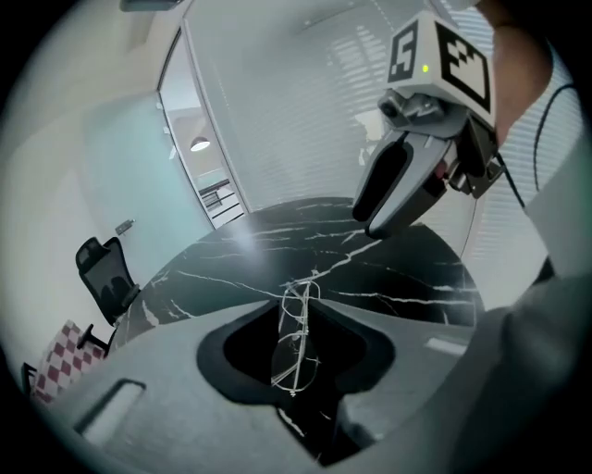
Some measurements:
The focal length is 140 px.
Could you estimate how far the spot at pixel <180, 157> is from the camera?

approx. 118.6 cm

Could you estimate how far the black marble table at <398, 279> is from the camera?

approx. 14.9 cm

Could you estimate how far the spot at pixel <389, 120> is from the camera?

approx. 10.8 cm

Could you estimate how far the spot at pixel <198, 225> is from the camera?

approx. 142.3 cm

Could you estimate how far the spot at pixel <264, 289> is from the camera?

approx. 20.6 cm

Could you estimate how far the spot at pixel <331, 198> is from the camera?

approx. 47.3 cm

